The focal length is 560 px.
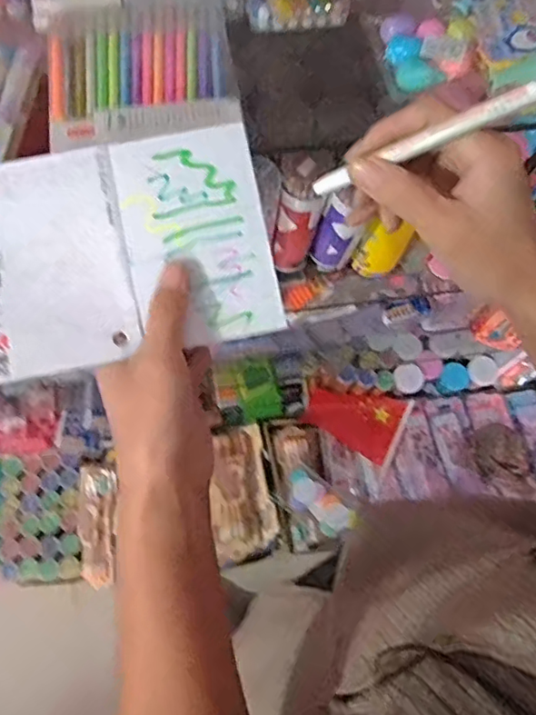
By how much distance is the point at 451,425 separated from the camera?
3.961 ft

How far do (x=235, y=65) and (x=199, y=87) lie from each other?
0.16m

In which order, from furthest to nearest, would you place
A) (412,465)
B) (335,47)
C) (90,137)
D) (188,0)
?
1. (412,465)
2. (335,47)
3. (188,0)
4. (90,137)

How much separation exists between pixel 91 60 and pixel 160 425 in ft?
0.99

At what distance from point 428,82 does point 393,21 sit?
0.07 m

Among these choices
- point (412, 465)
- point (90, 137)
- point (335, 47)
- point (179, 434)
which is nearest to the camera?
point (179, 434)

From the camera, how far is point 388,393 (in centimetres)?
118.6

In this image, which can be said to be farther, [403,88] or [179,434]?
[403,88]

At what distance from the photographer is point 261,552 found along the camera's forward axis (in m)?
1.20

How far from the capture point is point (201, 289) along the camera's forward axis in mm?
316

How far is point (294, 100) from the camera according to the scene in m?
0.59

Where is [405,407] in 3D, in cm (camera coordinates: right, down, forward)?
(28.4, 9.8, 121.4)

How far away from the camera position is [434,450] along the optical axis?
1.19m

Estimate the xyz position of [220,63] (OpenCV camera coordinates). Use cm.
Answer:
(-3.8, -23.6, 42.6)

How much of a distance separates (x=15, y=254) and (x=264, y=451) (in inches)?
37.15

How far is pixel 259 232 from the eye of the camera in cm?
32.0

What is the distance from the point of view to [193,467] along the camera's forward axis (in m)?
0.30

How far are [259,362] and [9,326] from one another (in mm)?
852

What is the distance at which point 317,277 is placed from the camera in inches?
31.21

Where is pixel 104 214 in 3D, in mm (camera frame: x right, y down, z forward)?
(-94, -81, 310)

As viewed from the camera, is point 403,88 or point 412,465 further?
point 412,465

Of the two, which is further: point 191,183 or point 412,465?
point 412,465

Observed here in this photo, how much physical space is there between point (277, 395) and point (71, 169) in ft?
2.99
